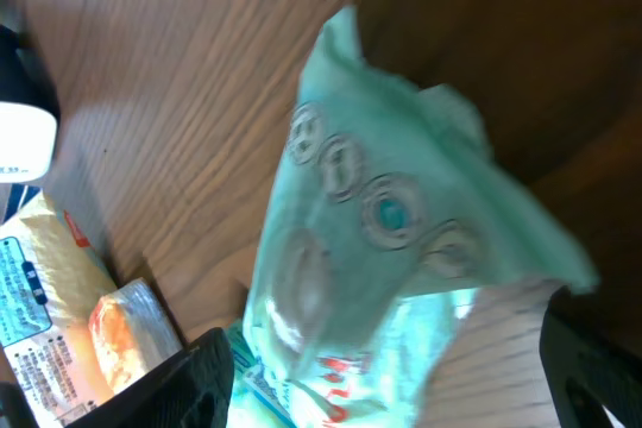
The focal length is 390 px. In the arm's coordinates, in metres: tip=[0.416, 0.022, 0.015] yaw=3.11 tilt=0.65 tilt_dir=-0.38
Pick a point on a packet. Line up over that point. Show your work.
Packet: pixel (56, 281)
Going straight down, the gripper lands at: (376, 353)
Offset right in the image ~ -0.233 m
Offset up in the image ~ -0.038 m (measured in the arm's xy plane; from this camera angle, the point appears above the landing spot)
Image right, in the arm's axes = (cos(yaw), sin(yaw)) = (cos(3.11), sin(3.11)) = (-1.000, 0.032)
Image up, in the arm's axes = (-sin(yaw), cos(yaw)) = (-0.032, -1.000)
Move = offset right * image right + offset up * image up = -0.233 * (-1.000, 0.032) + (-0.038) * (-0.032, -1.000) = (0.234, 0.031) m
New position = tip + move = (0.416, 0.022) + (0.234, 0.031) = (0.650, 0.053) m
Length of the move = sqrt(0.234**2 + 0.031**2) = 0.236 m
Lined up before the move (within 0.02 m)? 0.236 >= 0.02, so no
